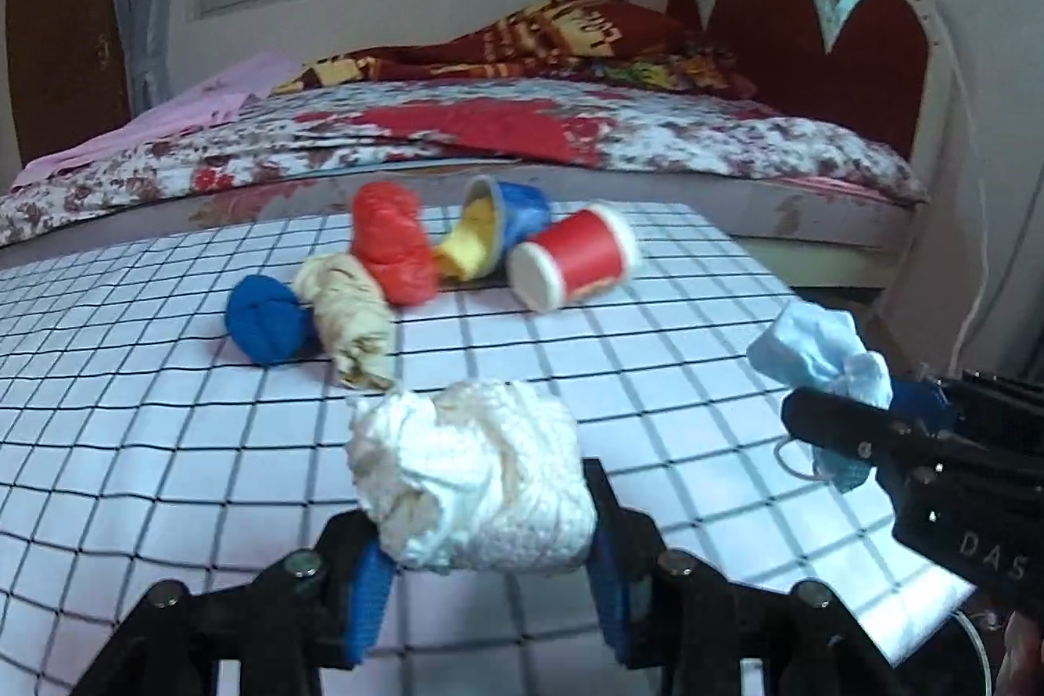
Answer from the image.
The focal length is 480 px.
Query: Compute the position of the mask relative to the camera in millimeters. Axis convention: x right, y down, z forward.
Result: 112, 0, 135
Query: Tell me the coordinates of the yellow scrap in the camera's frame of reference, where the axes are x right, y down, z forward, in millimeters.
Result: -15, -72, 347
